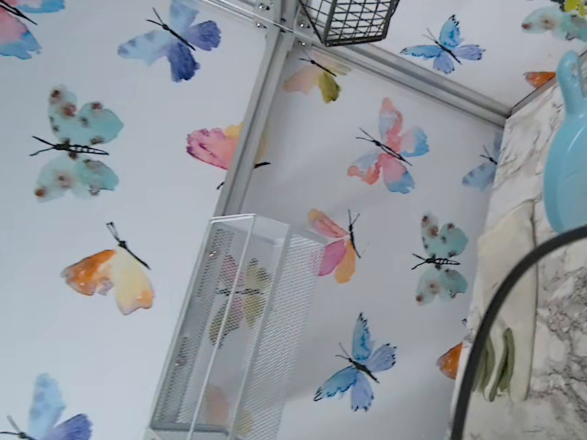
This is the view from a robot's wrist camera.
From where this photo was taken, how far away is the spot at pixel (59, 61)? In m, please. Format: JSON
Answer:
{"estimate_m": 0.754}
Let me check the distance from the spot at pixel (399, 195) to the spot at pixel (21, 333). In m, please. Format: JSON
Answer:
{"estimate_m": 0.538}
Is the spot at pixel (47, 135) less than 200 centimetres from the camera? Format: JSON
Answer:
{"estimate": true}
